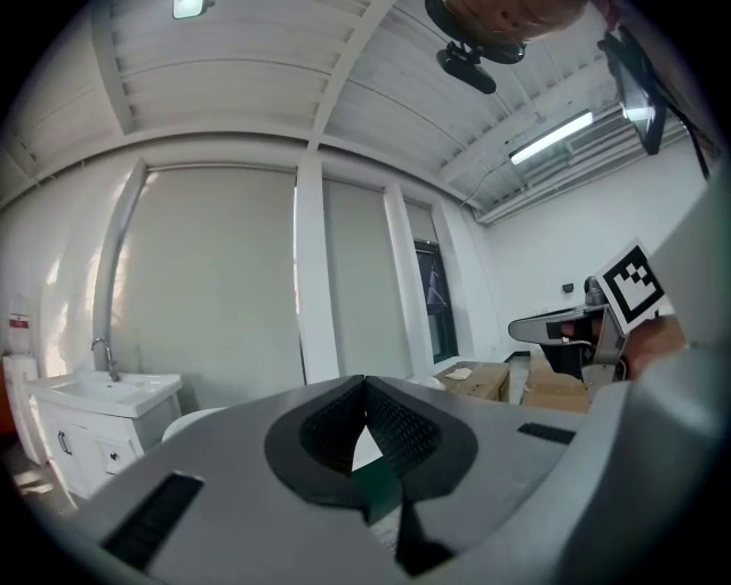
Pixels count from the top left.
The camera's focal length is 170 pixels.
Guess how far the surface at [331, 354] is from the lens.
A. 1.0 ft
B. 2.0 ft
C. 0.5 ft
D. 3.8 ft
D. 3.8 ft
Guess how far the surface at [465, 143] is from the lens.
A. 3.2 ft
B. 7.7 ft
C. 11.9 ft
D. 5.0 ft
D. 5.0 ft
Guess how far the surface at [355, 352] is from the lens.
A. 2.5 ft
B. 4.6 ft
B. 4.6 ft
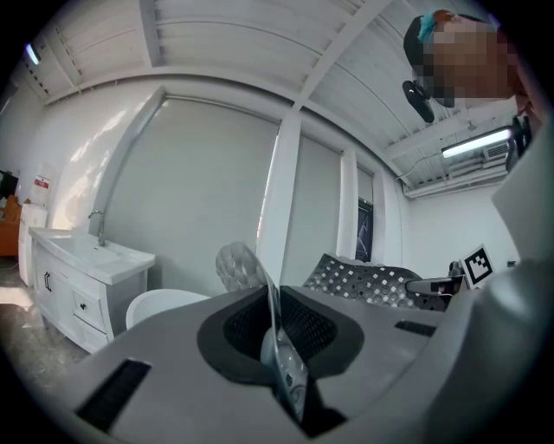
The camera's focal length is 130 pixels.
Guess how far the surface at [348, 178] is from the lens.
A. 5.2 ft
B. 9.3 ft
A. 5.2 ft
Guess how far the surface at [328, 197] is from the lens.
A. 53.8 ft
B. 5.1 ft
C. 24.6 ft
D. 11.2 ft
B. 5.1 ft
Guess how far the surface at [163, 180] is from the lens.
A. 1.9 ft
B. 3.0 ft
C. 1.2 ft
B. 3.0 ft
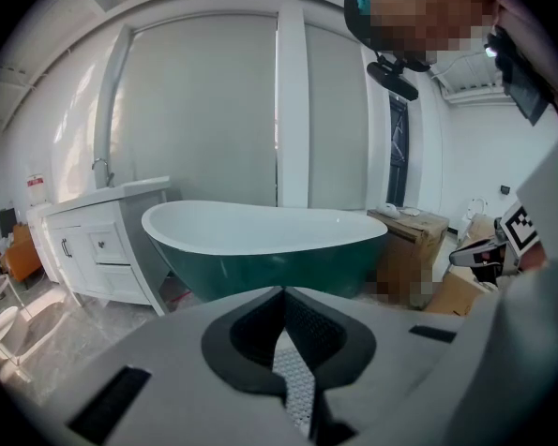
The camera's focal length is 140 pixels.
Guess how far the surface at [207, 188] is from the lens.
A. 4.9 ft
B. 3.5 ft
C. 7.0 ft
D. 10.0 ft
B. 3.5 ft
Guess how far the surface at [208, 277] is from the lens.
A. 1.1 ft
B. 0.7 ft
A. 1.1 ft
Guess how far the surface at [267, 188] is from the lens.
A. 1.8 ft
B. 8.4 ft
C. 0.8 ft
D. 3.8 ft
D. 3.8 ft
